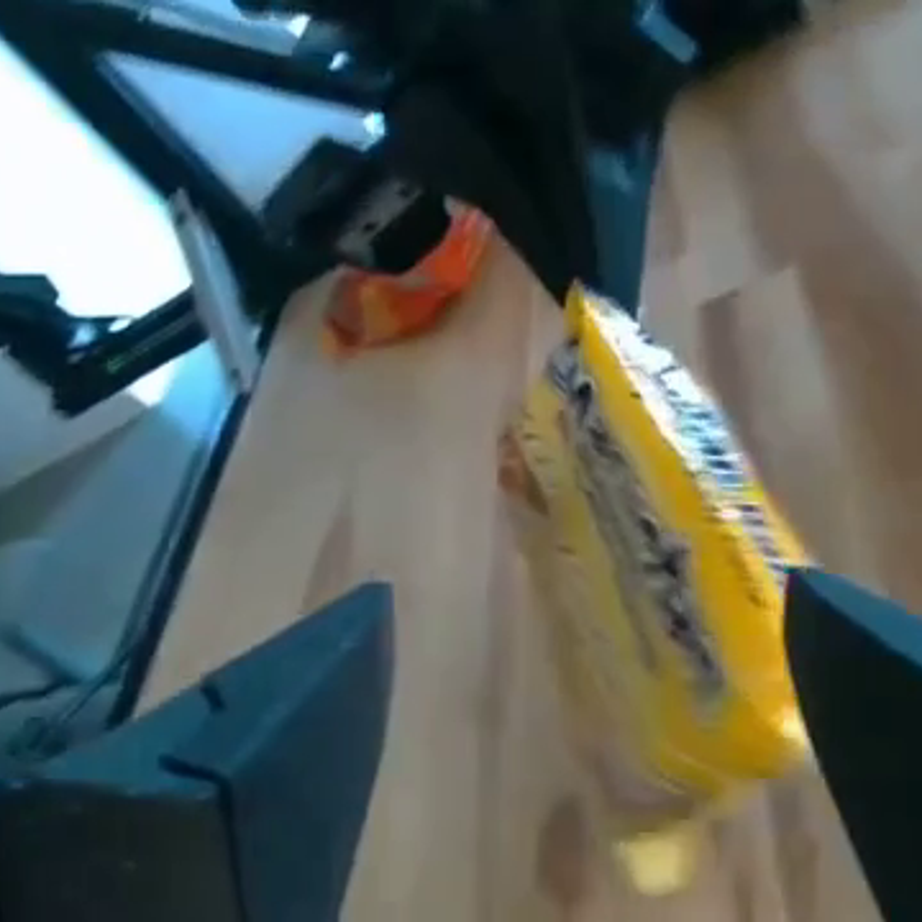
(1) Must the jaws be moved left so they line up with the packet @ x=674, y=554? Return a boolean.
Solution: false
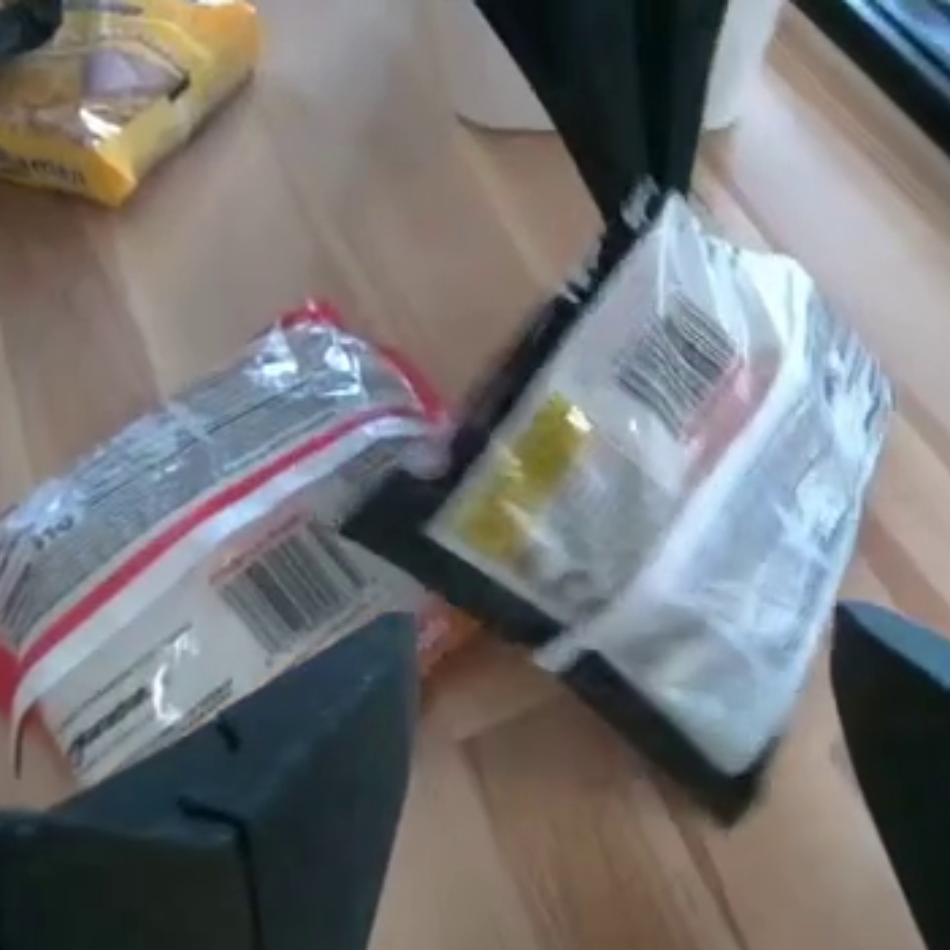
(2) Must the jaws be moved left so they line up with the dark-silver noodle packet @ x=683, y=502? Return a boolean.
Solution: false
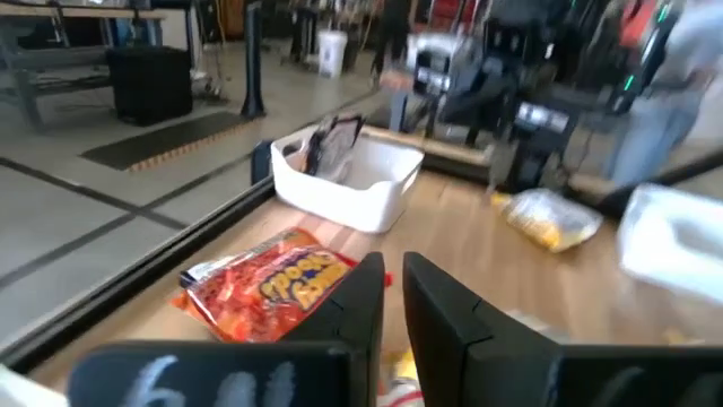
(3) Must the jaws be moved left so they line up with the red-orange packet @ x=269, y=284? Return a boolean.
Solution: true
